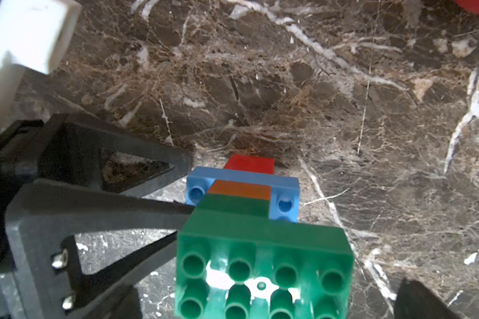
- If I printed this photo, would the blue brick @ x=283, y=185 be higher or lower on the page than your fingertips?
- higher
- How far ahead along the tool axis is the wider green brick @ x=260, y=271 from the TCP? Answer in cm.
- approximately 1.1 cm
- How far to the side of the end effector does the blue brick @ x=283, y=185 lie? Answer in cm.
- right by 0.7 cm
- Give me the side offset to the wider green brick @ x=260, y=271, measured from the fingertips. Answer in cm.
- left by 0.4 cm
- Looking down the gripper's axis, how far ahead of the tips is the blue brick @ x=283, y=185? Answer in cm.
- approximately 7.4 cm
